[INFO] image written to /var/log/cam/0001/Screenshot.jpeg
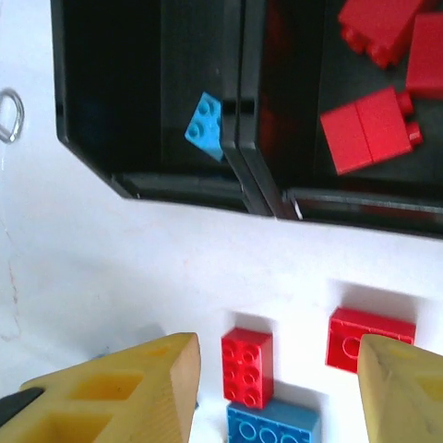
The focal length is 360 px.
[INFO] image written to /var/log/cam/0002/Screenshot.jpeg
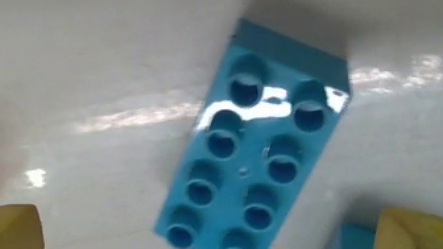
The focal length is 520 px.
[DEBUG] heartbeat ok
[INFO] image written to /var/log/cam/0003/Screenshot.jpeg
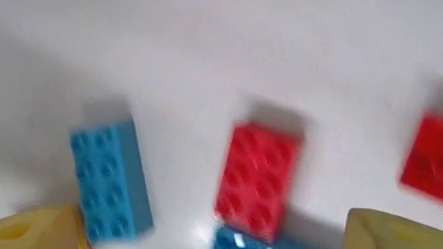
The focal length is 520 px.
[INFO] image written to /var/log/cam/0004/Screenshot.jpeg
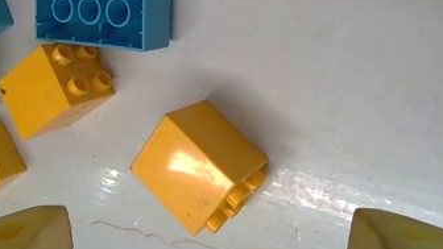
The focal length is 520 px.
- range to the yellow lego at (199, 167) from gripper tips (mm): 102
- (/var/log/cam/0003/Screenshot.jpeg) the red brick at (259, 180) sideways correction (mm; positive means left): -24
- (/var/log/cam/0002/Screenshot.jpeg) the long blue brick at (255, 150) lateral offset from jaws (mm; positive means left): -11
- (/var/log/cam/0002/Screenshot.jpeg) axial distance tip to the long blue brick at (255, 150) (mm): 36
